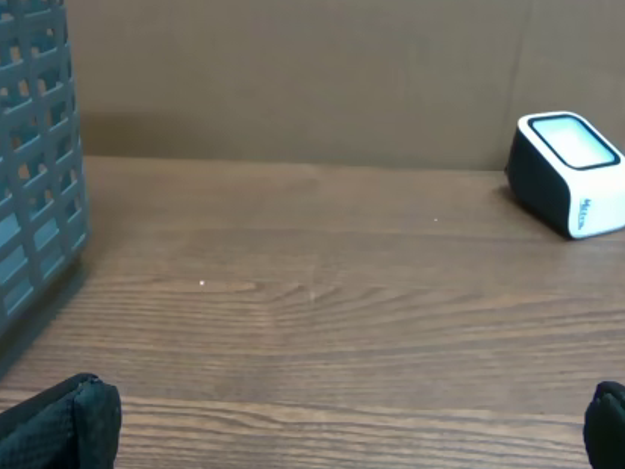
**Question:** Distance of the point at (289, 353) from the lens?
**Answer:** 337 mm

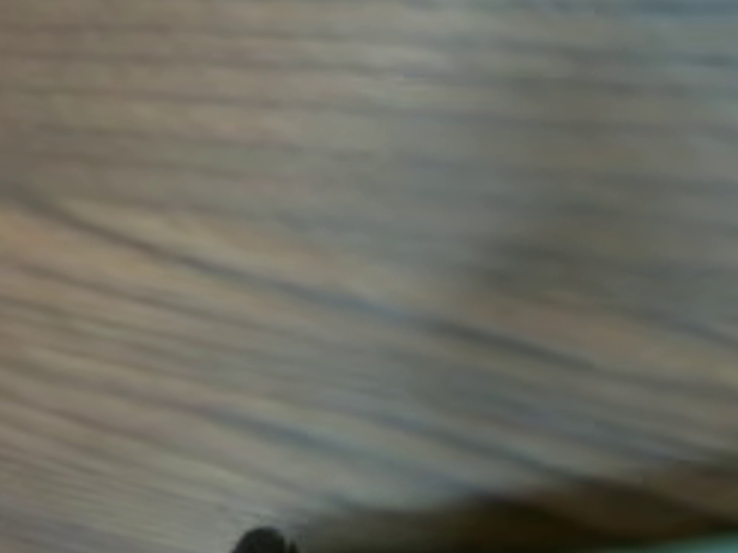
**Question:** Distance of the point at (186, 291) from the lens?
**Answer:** 203 mm

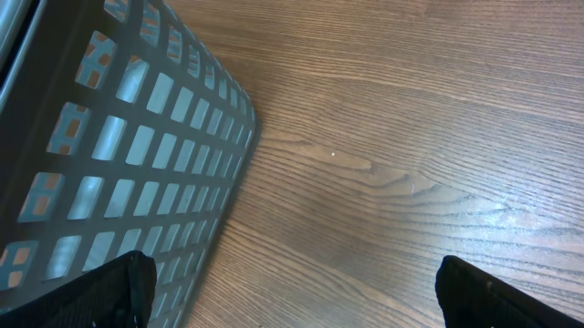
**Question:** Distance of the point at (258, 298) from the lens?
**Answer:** 344 mm

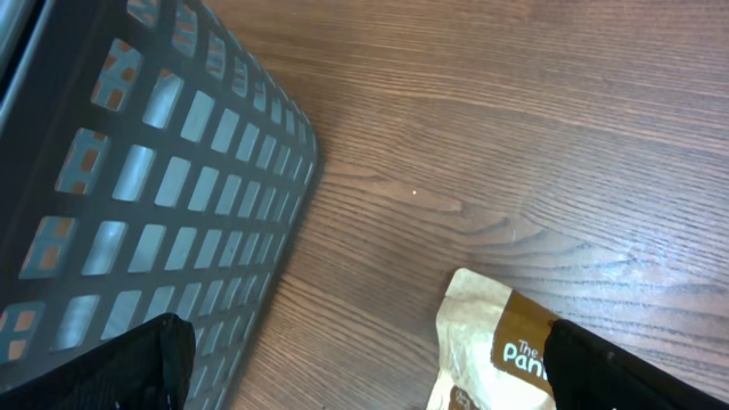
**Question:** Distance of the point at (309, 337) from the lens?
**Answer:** 353 mm

